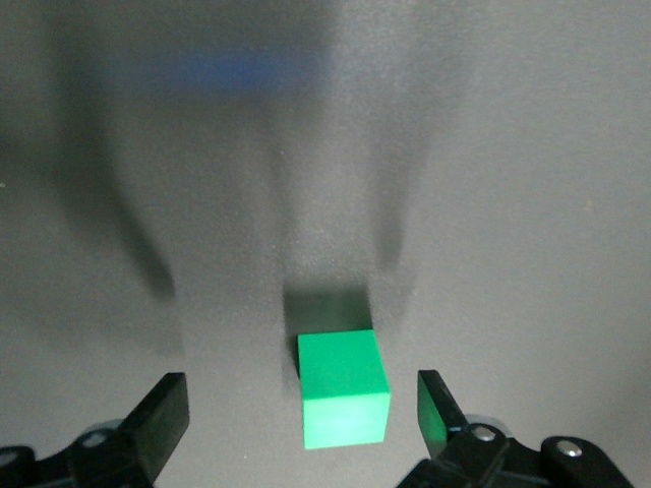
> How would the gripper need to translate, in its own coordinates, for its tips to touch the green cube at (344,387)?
0.7 in to the right, then 0.3 in up, then 0.2 in back.
